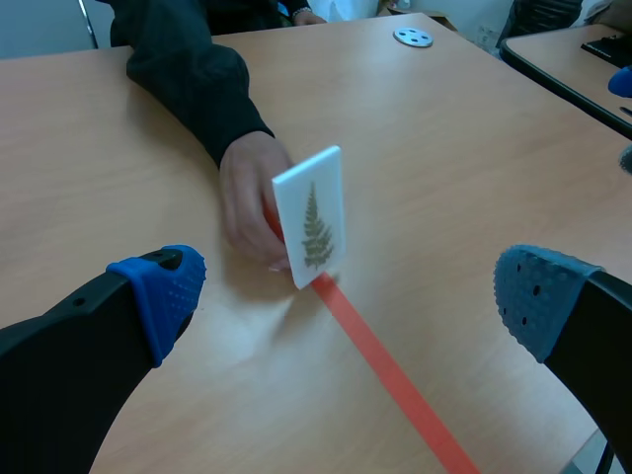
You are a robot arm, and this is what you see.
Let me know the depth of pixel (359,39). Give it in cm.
63 cm
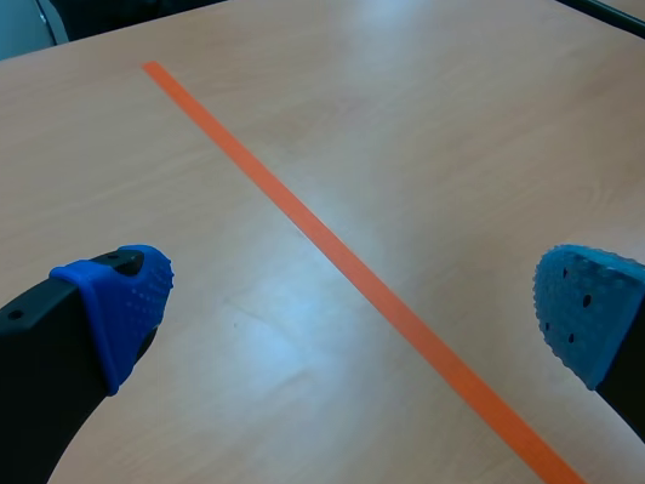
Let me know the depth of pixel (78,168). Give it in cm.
41 cm
